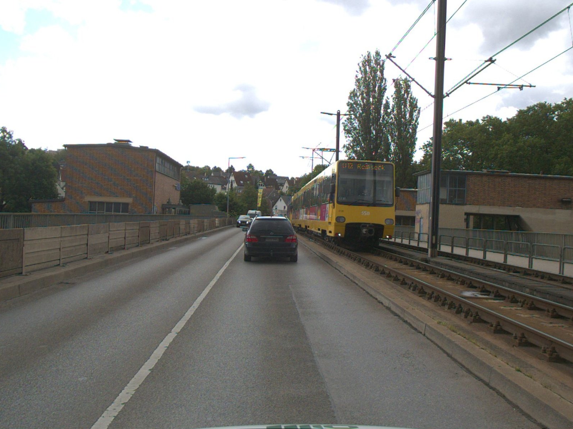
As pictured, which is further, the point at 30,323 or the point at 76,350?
the point at 30,323

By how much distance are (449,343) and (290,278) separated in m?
7.94

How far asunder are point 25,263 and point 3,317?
3380 mm

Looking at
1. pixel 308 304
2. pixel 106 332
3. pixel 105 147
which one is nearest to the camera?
pixel 106 332

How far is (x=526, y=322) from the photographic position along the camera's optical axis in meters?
8.51

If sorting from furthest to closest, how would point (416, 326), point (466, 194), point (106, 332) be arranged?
1. point (466, 194)
2. point (416, 326)
3. point (106, 332)

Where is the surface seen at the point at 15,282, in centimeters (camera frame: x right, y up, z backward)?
(-504, -121, -1073)

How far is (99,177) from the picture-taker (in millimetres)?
71764

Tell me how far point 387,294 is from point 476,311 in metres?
1.93

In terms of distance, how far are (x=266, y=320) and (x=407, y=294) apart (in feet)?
9.99

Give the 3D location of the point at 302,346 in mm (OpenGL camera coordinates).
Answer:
(193, -1523, -6986)

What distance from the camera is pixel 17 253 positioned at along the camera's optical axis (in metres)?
11.2

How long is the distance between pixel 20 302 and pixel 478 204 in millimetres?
40279

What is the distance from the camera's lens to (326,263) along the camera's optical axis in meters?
19.2

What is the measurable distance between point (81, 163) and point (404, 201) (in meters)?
40.5

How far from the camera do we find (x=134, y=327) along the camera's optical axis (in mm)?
8035

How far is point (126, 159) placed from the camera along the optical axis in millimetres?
71878

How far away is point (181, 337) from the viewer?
7.31m

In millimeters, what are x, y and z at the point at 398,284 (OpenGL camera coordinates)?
(2532, -1515, -13122)

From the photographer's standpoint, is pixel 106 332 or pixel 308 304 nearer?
pixel 106 332

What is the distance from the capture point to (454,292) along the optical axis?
463 inches

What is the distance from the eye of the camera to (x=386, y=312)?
30.7 feet
